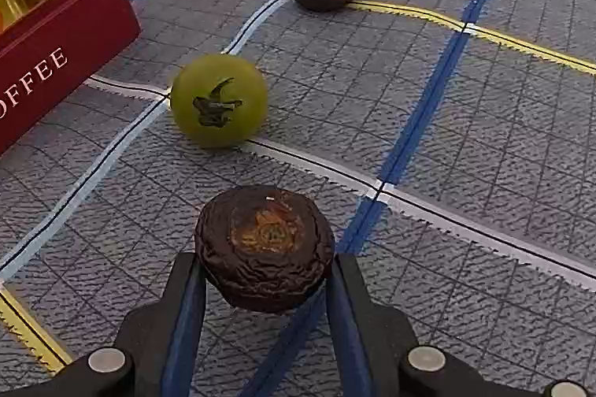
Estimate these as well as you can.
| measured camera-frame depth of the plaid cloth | 15.9 cm. |
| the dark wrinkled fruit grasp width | 3.4 cm. |
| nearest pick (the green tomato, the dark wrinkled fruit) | The dark wrinkled fruit. |
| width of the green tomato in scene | 3.8 cm. |
